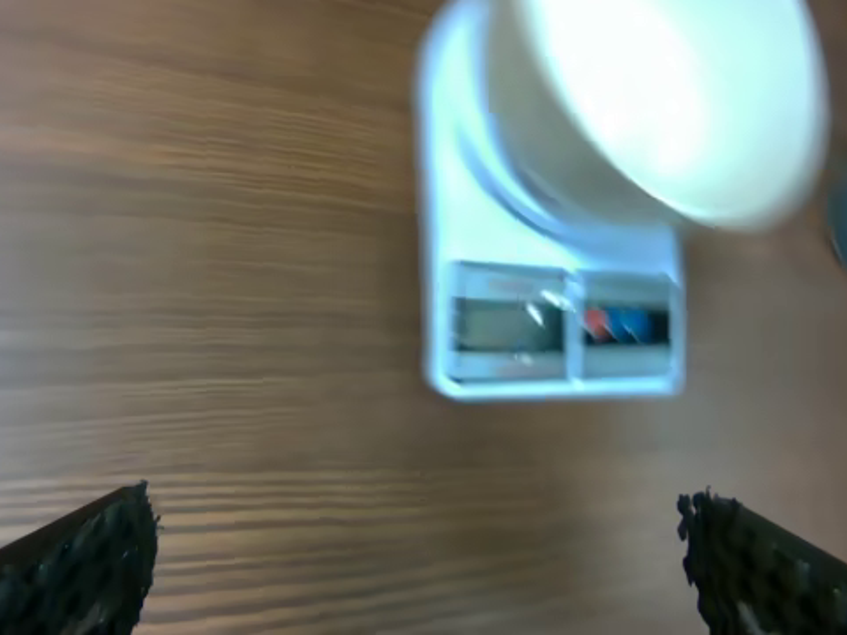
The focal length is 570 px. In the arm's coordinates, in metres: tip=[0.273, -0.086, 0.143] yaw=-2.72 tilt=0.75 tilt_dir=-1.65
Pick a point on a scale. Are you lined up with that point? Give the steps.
Scale: at (554, 336)
Going straight down, the gripper lands at: (275, 462)
Offset right in the image ≈ 0.130 m
Offset up in the image ≈ 0.059 m
Image right, in the arm's axes = (cos(yaw), sin(yaw)) = (cos(-2.72), sin(-2.72)) = (-0.912, -0.409)
Image up, in the arm's axes = (-sin(yaw), cos(yaw)) = (0.409, -0.912)
Move = offset right * image right + offset up * image up = 0.130 * (-0.912, -0.409) + 0.059 * (0.409, -0.912) = (-0.094, -0.107) m
Target = tip + move = (0.273, -0.086) + (-0.094, -0.107) = (0.179, -0.193) m
Distance to move = sqrt((-0.094)^2 + (-0.107)^2) = 0.142 m
Lined up (within 0.02 m)? 0.142 >= 0.02, so no
